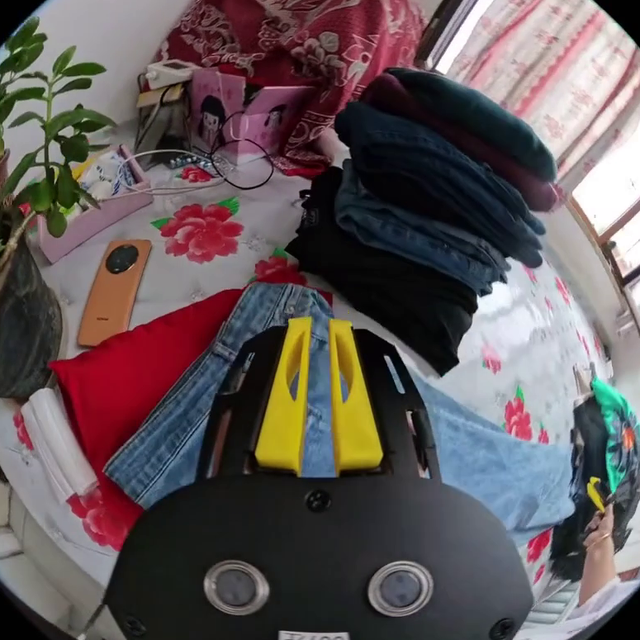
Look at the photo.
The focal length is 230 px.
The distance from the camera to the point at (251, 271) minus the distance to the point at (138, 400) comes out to 15 cm.
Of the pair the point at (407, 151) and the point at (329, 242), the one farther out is the point at (329, 242).
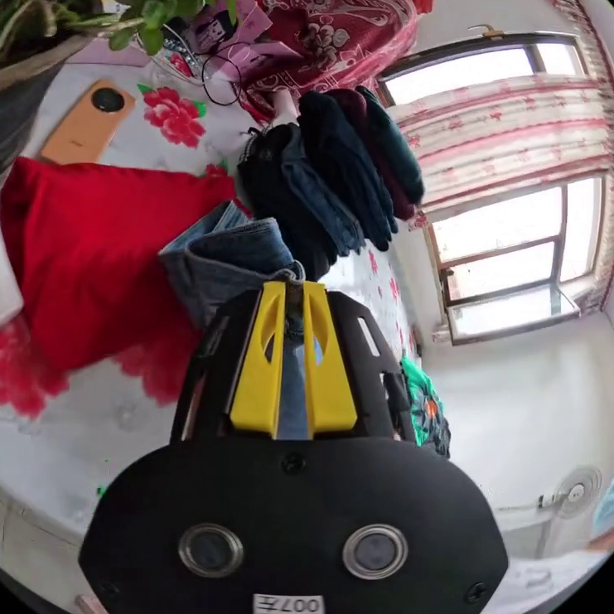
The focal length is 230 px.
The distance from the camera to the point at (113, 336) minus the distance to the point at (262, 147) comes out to -19 cm.
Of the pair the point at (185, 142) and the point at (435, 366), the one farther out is the point at (435, 366).
